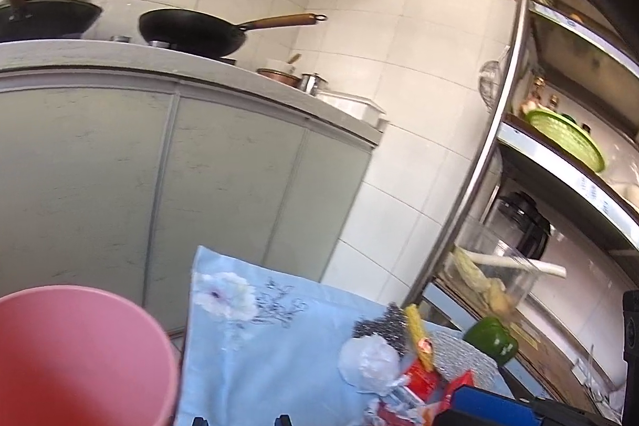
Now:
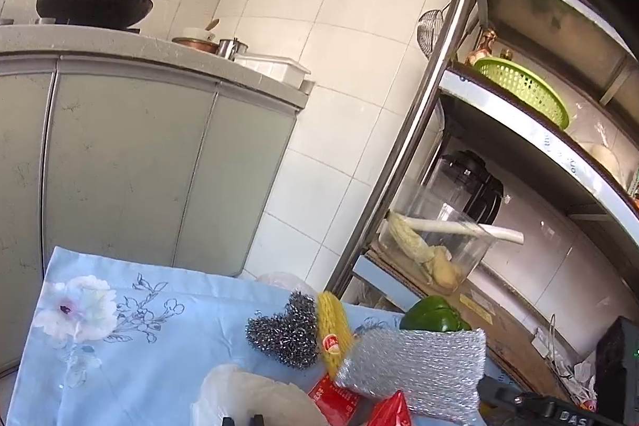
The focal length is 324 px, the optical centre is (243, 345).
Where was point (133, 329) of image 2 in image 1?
[271, 317]
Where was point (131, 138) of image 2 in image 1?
[235, 162]
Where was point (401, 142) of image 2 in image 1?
[467, 186]
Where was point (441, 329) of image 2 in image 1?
[494, 342]
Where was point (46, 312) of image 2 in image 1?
[202, 294]
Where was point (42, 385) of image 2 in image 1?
[210, 346]
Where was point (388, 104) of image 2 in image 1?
[452, 146]
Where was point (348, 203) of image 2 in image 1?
[416, 236]
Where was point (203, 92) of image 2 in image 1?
[296, 127]
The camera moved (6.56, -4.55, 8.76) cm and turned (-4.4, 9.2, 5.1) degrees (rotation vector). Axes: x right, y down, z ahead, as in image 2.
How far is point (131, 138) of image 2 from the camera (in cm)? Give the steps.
Same point in image 1: (235, 162)
Lens distortion: too large to triangulate
Estimated depth ≈ 53.3 cm
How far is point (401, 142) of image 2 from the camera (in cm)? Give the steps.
Same point in image 1: (467, 186)
Lens distortion: too large to triangulate
Estimated depth ≈ 40.6 cm
